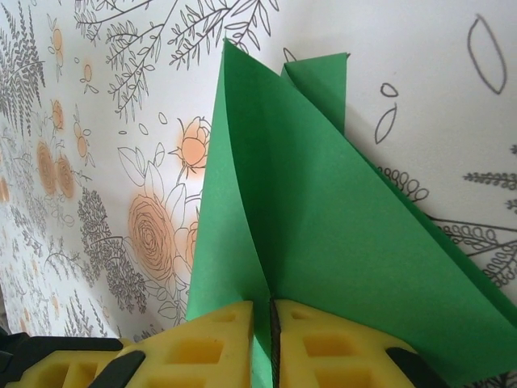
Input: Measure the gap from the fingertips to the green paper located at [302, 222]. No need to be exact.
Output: That's about 3 centimeters.
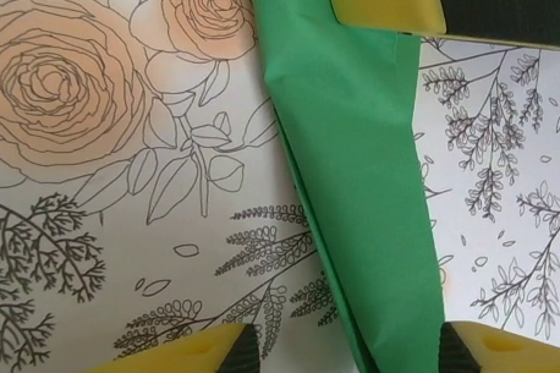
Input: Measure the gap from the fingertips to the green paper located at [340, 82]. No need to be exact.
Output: That's about 7 centimeters.
